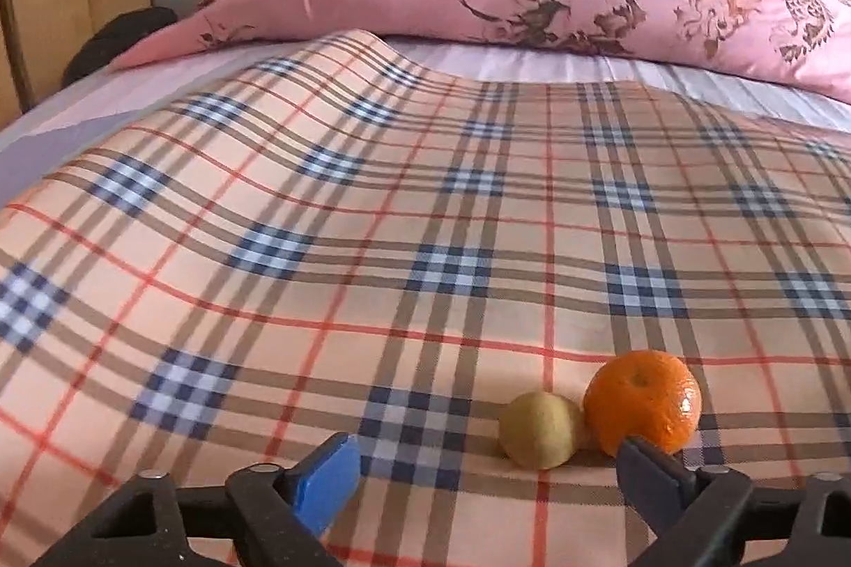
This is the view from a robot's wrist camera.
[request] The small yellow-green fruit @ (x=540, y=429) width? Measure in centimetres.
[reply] about 3.0 centimetres
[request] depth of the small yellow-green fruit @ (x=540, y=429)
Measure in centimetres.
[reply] about 16.9 centimetres
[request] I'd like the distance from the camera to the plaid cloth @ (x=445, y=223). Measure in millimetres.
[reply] about 294 millimetres
